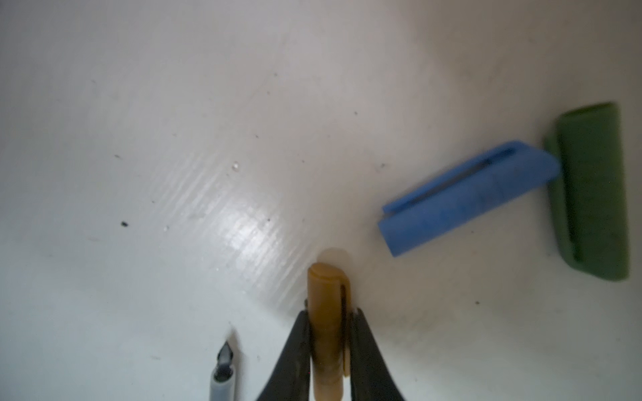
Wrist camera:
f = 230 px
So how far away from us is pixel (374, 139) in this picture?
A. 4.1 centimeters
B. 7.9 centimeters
B
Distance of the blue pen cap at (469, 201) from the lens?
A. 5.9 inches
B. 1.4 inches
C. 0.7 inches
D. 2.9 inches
D
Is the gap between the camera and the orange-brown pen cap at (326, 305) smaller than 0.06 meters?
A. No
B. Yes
A
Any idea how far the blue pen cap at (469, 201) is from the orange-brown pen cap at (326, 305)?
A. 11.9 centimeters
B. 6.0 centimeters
B
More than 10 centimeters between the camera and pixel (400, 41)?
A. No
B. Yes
A
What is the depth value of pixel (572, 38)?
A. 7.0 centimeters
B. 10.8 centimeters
A
